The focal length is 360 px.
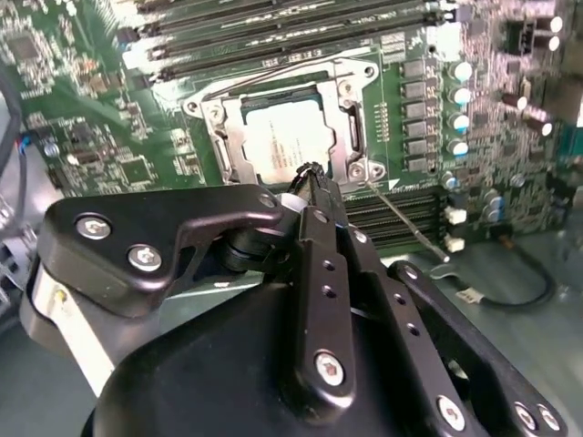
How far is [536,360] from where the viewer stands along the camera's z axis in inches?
6.39

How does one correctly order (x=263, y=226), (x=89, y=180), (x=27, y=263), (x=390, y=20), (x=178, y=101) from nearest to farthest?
(x=263, y=226), (x=390, y=20), (x=178, y=101), (x=89, y=180), (x=27, y=263)

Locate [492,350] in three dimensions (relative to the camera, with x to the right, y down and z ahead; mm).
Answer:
(56, 38, 100)

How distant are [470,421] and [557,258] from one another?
179 mm

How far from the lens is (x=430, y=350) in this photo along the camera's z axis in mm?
81

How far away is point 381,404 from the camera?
7.1 centimetres

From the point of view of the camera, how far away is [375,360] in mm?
82

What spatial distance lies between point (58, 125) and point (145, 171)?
0.05m

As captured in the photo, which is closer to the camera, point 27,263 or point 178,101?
point 178,101

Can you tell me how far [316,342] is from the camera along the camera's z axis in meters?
0.07

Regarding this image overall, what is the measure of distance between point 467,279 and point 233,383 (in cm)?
19.2

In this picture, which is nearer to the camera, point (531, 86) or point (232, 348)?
point (232, 348)

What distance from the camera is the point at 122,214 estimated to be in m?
0.08

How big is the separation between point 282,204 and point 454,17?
0.12m

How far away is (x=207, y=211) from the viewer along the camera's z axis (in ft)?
0.32

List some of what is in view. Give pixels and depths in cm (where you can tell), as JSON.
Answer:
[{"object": "thin wire lever", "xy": [405, 219]}, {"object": "cpu", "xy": [281, 137], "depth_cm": 19.5}]

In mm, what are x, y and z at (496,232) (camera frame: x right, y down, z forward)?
(134, 11, 234)

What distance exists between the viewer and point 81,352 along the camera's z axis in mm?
71
